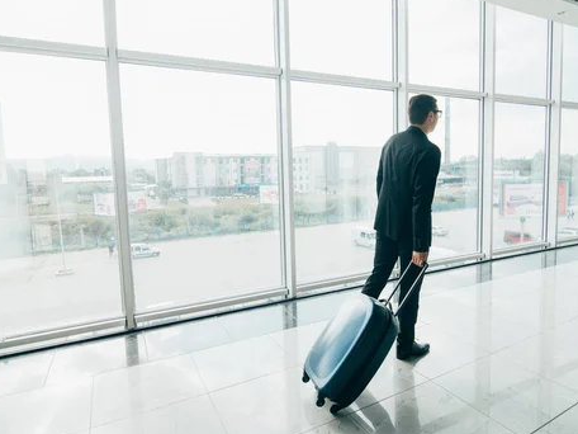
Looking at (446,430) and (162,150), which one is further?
(162,150)

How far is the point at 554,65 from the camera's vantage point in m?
5.13

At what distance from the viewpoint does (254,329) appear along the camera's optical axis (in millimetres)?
3113

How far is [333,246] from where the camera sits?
4156mm

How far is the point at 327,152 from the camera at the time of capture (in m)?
4.02

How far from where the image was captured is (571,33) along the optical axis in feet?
16.9

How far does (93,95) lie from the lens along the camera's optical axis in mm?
3080

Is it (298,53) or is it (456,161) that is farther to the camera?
(456,161)

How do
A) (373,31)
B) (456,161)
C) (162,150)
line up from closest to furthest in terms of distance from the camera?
(162,150) < (373,31) < (456,161)

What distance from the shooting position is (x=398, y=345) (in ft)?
8.11

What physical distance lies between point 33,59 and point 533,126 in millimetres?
5923

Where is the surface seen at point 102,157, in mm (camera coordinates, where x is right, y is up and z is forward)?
(-1470, 474, 3165)

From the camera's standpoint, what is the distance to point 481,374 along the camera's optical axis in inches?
86.8

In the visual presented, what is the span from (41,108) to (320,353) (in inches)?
106

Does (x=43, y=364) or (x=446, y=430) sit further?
(x=43, y=364)

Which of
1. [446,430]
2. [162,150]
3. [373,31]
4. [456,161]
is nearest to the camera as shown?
[446,430]

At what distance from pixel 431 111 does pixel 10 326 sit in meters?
3.38

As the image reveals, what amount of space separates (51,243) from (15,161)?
65 centimetres

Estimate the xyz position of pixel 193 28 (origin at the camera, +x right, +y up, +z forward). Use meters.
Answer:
(-0.81, 1.62, 3.31)

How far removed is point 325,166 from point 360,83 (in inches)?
37.7

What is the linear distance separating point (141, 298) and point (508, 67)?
522cm

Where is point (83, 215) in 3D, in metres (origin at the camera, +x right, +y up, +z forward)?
(-1.61, 0.02, 3.18)

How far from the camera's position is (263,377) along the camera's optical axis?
2.36 meters
